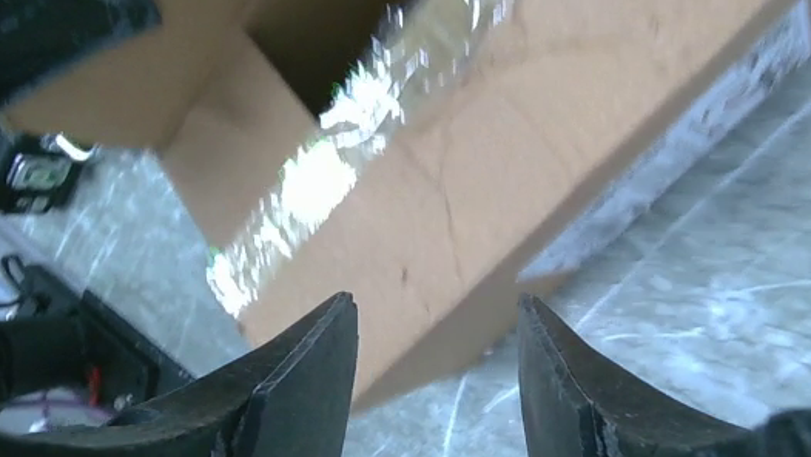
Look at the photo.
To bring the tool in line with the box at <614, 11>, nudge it right.
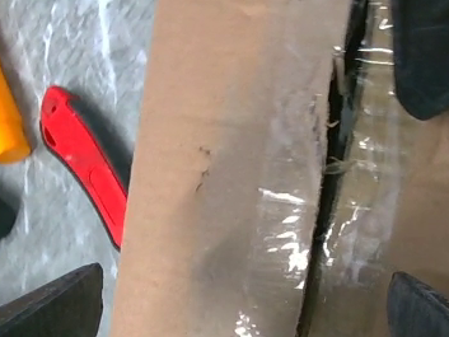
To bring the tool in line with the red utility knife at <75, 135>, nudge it left.
